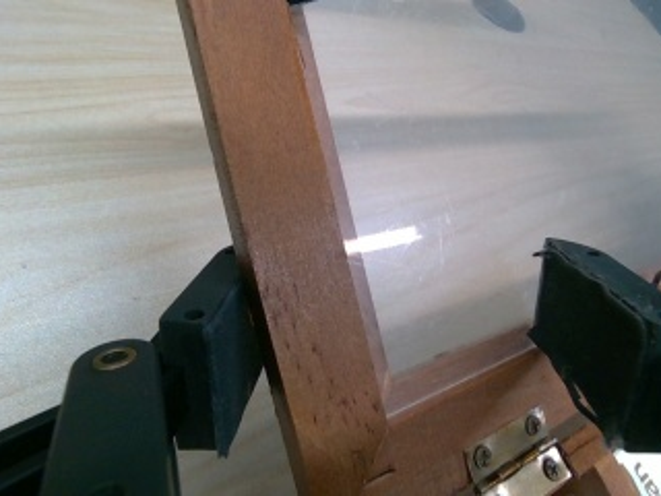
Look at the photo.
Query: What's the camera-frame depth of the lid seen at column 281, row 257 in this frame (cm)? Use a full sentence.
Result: The camera is separated from the lid seen at column 281, row 257 by 8 centimeters.
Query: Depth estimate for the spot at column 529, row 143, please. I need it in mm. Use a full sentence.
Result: The z-distance from the camera to the spot at column 529, row 143 is 243 millimeters.
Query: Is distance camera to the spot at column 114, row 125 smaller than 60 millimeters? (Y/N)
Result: N.
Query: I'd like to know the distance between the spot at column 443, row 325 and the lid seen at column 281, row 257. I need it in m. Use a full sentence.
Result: In the real scene, the spot at column 443, row 325 and the lid seen at column 281, row 257 are separated by 0.10 meters, point to point.
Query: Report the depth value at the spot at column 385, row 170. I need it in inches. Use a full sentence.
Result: In camera coordinates, the spot at column 385, row 170 has a depth of 8 inches.
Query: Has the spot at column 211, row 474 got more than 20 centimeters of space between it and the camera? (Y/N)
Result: N.
